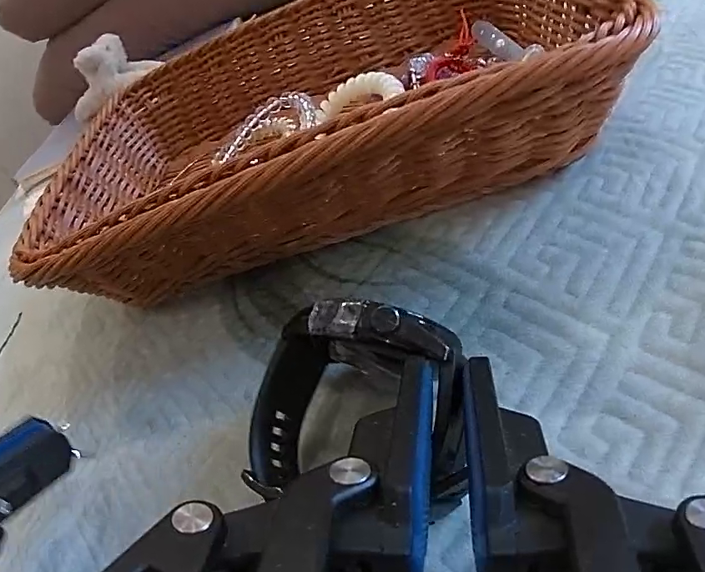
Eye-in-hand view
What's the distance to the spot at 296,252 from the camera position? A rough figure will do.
8 inches
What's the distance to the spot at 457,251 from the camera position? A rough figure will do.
7 inches
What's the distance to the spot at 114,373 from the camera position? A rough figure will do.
9 inches
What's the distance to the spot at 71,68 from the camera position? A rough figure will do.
22 inches
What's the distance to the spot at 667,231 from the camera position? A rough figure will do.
6 inches
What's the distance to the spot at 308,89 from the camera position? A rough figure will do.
12 inches
